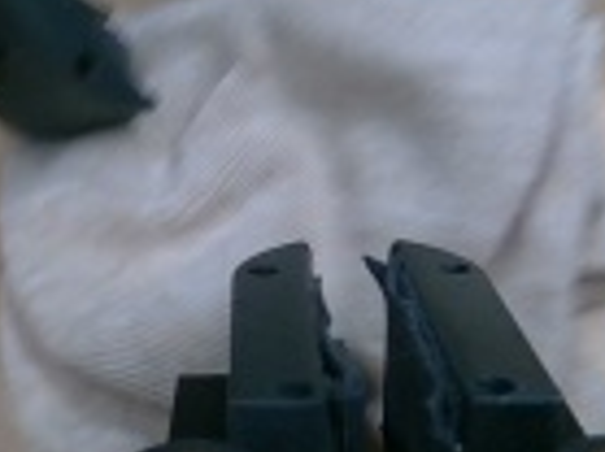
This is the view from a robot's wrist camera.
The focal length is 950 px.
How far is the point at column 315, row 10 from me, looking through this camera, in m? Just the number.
0.122
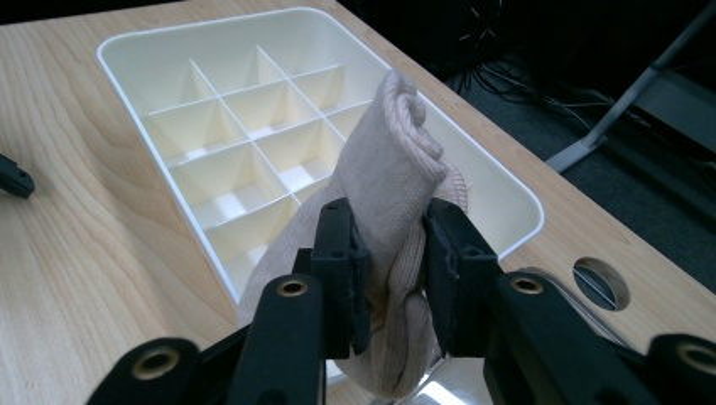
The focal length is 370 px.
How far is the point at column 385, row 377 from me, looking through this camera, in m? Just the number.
0.098
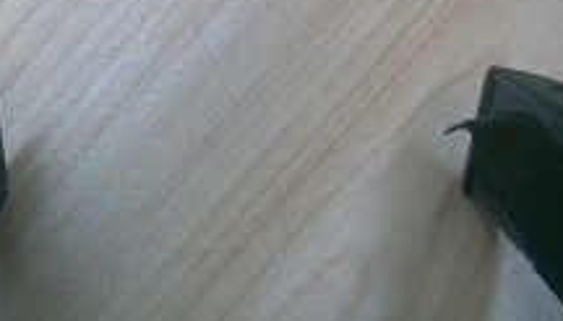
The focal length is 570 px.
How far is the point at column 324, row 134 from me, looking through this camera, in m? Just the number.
0.107
